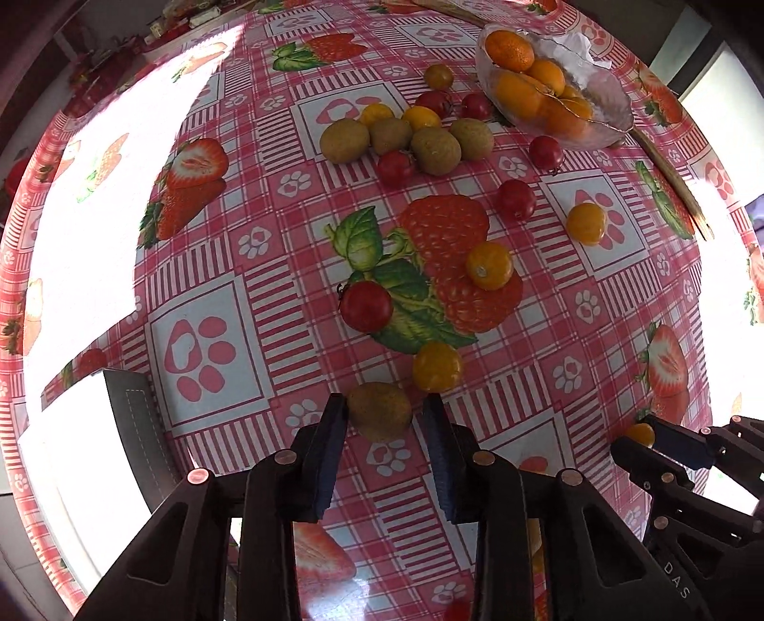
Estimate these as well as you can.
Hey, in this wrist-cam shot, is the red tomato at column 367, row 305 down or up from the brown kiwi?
Up.

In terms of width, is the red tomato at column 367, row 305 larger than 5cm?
No.

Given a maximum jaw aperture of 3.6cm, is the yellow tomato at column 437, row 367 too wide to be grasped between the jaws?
No.

